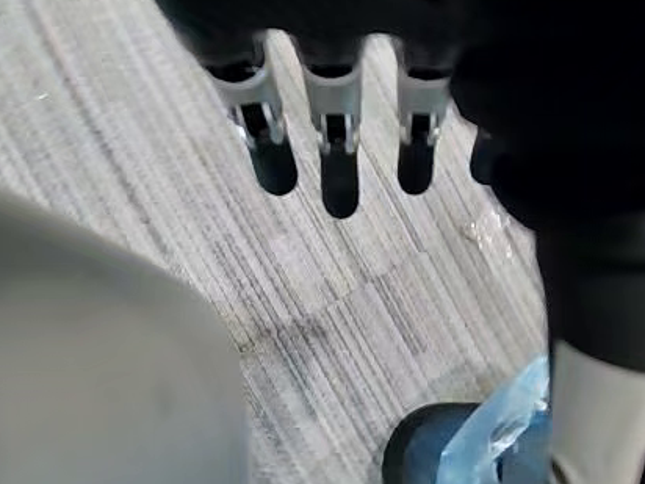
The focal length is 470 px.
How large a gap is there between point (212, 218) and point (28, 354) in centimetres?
38.2

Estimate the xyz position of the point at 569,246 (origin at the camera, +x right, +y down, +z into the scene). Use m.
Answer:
(0.031, 0.000, 0.056)

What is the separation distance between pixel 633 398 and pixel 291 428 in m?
0.516

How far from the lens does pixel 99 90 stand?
22.62 inches

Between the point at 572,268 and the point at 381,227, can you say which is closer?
the point at 572,268

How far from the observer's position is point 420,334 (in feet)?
1.970

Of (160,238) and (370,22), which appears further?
(160,238)

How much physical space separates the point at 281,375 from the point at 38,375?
14.59 inches

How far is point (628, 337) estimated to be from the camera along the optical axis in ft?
0.186

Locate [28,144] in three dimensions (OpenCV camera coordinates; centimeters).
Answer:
(-29.2, -9.5, 54.1)

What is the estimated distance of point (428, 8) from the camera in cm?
6.1

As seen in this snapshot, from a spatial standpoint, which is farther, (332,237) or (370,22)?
(332,237)

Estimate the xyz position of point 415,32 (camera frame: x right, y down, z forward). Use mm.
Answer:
(13, -29, 68)

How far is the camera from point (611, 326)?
5.7 centimetres

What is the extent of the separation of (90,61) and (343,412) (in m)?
0.481

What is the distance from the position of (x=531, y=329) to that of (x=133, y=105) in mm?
583

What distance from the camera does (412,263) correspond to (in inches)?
24.48

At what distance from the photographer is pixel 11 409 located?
17.9 cm

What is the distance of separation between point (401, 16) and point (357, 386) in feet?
1.769

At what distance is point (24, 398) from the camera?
7.26 inches

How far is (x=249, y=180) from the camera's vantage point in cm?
59.5
